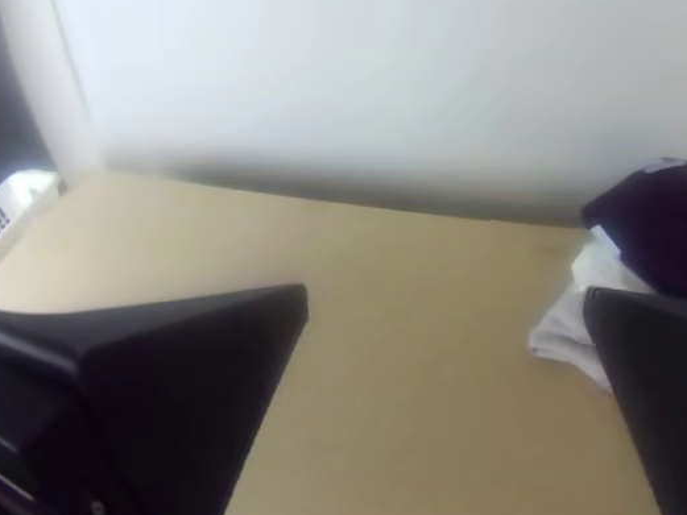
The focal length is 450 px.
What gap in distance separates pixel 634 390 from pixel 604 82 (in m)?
0.568

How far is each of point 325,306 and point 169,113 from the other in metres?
0.723

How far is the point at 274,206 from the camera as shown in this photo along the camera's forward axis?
2.010 ft

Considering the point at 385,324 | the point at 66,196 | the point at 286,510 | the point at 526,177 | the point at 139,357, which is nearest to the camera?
the point at 139,357

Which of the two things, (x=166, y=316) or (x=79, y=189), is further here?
(x=79, y=189)

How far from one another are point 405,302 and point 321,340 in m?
0.091

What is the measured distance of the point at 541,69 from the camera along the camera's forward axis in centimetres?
52.5

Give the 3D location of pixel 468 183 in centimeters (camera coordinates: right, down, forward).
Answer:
(20.5, -12.0, 71.6)

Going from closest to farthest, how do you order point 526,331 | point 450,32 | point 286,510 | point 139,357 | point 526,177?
point 139,357 < point 286,510 < point 526,331 < point 450,32 < point 526,177

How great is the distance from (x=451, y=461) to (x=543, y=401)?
90 millimetres

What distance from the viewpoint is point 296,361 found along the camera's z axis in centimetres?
42.5

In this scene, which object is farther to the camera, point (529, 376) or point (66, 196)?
point (66, 196)

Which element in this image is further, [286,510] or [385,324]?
[385,324]

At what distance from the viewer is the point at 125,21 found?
837 mm

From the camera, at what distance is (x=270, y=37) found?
69.1 cm

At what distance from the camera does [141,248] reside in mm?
612

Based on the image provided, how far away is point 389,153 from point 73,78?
3.328 ft

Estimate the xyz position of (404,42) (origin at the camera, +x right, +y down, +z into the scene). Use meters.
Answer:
(0.079, -0.306, 0.593)

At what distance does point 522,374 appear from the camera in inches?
14.03

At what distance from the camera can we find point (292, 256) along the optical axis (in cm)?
53.3

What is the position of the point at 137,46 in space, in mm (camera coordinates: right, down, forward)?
(-490, -437, 868)

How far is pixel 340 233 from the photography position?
1.780 feet

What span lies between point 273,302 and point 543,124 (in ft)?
1.972
